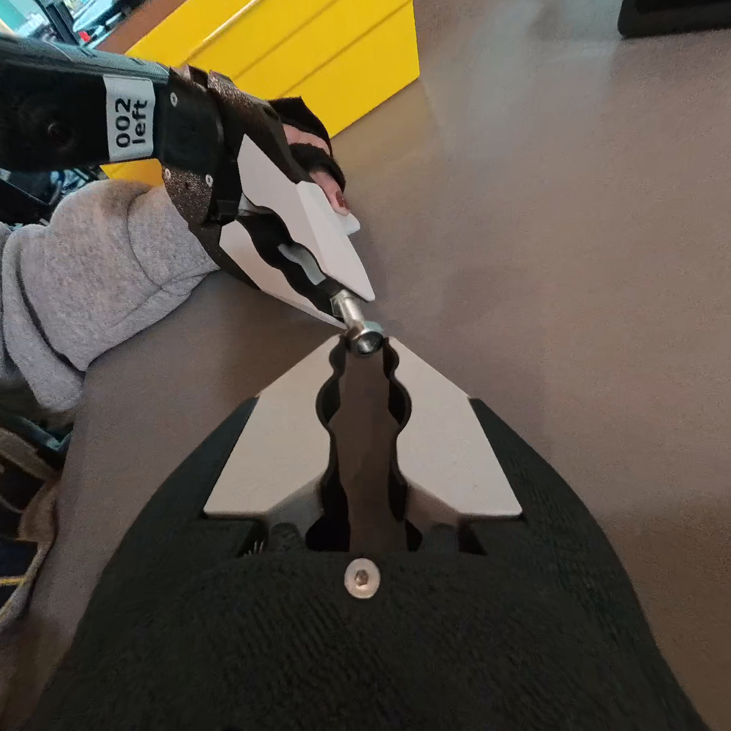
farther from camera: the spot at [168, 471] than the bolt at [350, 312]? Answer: Yes.
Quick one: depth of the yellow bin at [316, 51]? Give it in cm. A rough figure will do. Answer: 24
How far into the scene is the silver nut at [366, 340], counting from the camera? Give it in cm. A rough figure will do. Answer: 14
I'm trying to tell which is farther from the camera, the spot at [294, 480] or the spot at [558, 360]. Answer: spot at [558, 360]
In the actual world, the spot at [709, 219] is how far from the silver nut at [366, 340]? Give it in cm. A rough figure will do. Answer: 17
